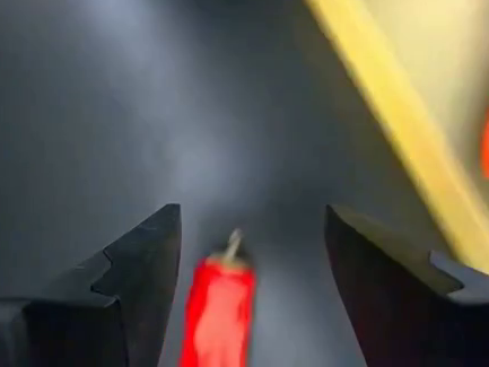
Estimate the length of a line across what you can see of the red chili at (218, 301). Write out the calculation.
Real span ~ 3.8 cm
Edges: (188, 298), (251, 306)
Span in the image = sqrt((251 - 188)**2 + (306 - 298)**2) = 64 px
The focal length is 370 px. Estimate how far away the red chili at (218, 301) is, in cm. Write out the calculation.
Distance from the camera = focal length * real span / span in the image = 370 * 3.8 / 64 = 22.0 cm
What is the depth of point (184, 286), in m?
0.245
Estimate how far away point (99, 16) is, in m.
0.276
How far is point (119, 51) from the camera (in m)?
0.271
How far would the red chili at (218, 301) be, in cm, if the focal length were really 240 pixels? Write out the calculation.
Distance from the camera = focal length * real span / span in the image = 240 * 3.8 / 64 = 14.2 cm
